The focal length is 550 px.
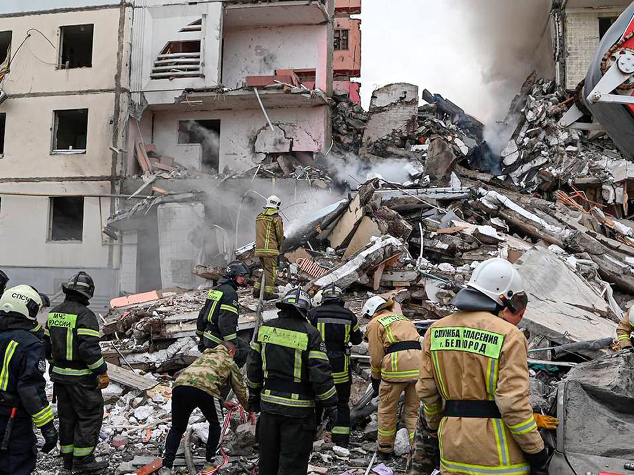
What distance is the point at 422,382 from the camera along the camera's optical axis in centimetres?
306

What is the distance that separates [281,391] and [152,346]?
197 inches

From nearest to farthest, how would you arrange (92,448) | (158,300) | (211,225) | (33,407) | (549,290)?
(33,407), (92,448), (549,290), (158,300), (211,225)

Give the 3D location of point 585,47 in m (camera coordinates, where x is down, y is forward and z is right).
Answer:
(-5.86, 16.48, 8.26)

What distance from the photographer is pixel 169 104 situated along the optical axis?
53.6 feet

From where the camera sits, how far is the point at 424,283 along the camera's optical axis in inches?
357

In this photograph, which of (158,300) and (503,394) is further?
(158,300)

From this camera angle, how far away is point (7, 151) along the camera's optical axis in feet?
56.7

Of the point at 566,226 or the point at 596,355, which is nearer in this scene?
the point at 596,355

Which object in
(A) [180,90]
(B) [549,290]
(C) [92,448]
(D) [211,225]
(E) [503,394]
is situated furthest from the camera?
(A) [180,90]

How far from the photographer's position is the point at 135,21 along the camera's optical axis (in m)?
16.5

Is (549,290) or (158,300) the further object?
(158,300)

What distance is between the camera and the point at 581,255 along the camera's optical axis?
32.4 ft

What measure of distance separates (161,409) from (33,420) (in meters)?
2.78

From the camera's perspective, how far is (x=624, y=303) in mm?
9285

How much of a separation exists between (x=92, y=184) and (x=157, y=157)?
1.96 metres

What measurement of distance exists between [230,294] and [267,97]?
10298 mm

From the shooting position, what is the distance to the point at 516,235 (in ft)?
35.1

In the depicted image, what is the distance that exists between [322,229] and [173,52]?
8657 mm

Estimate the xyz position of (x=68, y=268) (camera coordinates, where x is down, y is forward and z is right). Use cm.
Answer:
(88, 1640, -710)

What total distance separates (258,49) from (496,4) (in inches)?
371

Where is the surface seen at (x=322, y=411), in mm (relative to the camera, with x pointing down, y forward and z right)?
(1742, 5517, 54)

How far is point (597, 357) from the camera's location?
5.75m
